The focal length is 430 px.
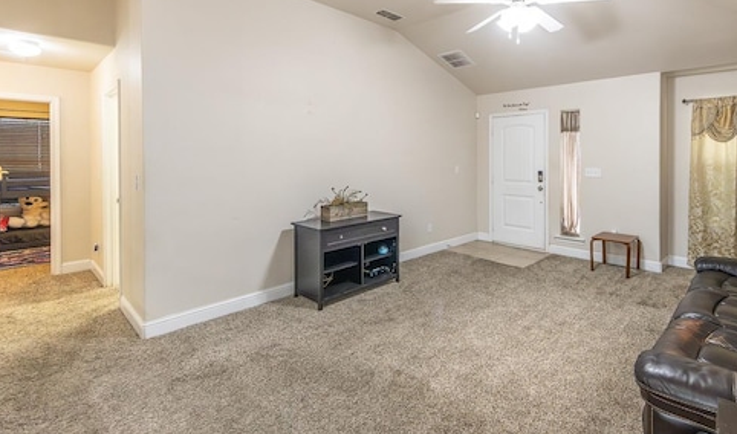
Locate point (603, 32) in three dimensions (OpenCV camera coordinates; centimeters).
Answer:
(241, -189, 421)

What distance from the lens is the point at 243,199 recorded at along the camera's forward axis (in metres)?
3.89

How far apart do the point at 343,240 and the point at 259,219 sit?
787mm

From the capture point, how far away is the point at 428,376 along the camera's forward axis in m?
2.64

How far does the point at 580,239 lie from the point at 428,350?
358 cm

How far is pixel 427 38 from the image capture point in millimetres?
5166

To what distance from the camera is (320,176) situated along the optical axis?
175 inches

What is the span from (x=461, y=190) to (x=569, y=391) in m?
4.21

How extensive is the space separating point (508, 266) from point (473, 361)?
2.60 m

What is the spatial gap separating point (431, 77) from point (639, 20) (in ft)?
8.23

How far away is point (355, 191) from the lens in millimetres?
4755

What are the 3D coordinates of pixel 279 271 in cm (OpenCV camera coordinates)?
(-84, 51, 418)

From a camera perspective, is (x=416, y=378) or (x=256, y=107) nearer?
(x=416, y=378)

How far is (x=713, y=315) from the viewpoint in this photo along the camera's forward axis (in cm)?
232

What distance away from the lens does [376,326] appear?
3.47 metres

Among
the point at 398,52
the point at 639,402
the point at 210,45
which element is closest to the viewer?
the point at 639,402

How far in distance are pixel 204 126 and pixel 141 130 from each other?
451 millimetres

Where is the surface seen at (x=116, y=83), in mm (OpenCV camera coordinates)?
(-2258, -1214, 4052)

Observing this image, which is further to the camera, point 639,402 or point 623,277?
point 623,277

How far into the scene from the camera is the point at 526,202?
20.0 ft

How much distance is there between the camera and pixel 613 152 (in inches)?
202

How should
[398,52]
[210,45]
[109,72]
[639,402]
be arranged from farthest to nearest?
1. [398,52]
2. [109,72]
3. [210,45]
4. [639,402]
